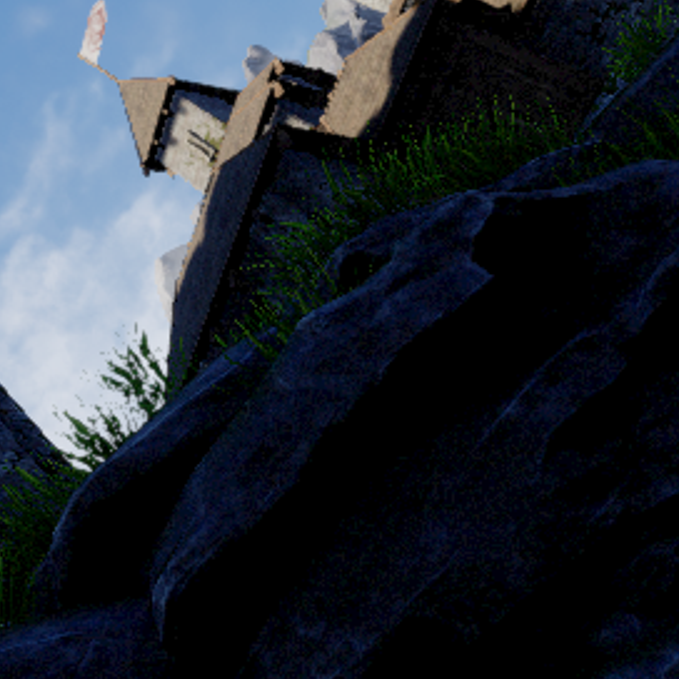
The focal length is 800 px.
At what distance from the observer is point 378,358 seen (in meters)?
4.10

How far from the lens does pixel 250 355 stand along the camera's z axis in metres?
5.47

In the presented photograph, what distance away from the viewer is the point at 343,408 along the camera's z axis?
13.5 ft

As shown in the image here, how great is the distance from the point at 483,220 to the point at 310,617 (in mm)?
2314

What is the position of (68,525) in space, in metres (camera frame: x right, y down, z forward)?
(-1.73, 1.19, 4.82)

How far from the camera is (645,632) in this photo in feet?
12.4

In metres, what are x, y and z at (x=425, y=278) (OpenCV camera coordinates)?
(0.43, -0.30, 4.38)

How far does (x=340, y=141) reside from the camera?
15912mm

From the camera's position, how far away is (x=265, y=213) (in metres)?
15.2

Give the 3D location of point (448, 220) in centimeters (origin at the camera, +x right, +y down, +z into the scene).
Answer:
(57, -63, 459)

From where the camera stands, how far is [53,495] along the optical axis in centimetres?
528

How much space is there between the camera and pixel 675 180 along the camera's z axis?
5.25 m

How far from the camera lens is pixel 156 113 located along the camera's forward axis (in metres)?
34.6

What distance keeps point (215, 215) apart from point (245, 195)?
2.12 meters
